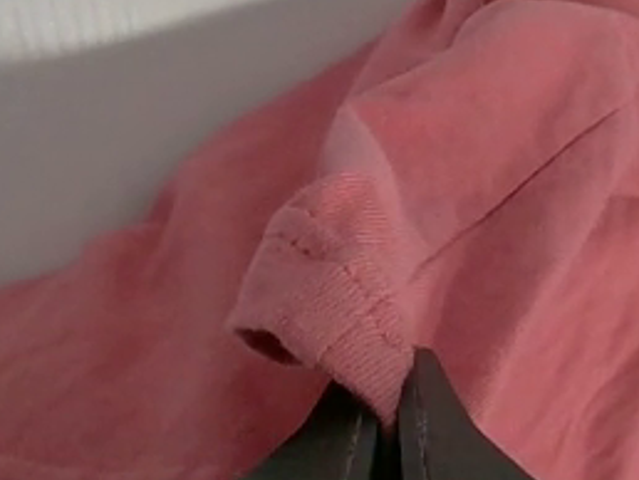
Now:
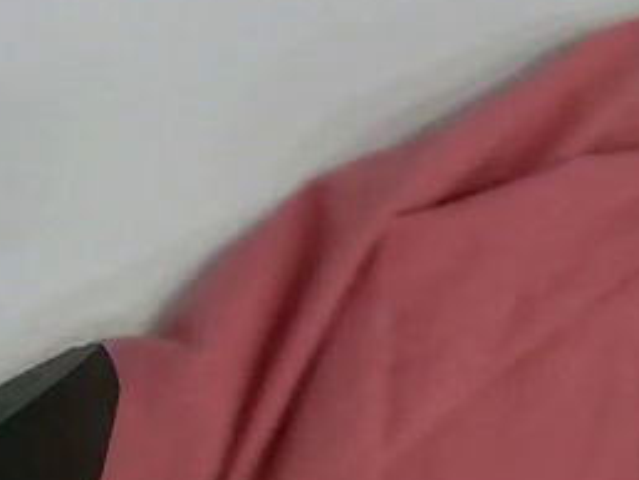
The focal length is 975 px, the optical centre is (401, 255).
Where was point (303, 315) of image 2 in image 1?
hidden
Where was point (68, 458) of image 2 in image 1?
on the gripper
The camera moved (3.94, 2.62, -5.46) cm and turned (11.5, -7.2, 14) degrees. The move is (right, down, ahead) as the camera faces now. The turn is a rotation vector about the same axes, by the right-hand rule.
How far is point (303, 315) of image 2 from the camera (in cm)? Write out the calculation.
In image 1: hidden, so can't triangulate
Depth by eye ≈ 32.1 cm
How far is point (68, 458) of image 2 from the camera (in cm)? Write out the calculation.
In image 1: it moves with the camera, so can't triangulate
Depth by eye ≈ 13.1 cm
